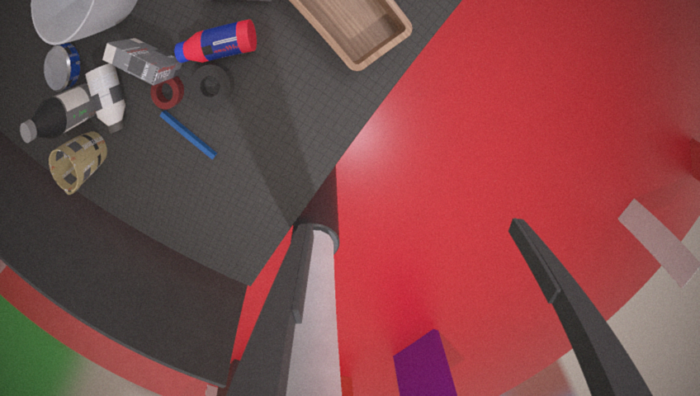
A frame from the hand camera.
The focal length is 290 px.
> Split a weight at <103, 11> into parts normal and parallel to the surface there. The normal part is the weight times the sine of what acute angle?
3 degrees
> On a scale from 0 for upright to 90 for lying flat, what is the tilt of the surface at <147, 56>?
1 degree
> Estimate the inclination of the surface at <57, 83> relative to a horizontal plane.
0 degrees
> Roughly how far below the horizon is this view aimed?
58 degrees
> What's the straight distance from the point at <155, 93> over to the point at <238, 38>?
0.167m
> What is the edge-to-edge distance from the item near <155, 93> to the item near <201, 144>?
0.009m
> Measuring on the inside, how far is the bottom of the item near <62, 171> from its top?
0.094m
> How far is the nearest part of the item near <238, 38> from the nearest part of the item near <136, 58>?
0.008m
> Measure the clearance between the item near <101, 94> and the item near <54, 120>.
0.005m
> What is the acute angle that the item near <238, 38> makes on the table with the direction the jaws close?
3 degrees
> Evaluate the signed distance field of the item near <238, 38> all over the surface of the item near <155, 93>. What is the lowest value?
0.031m
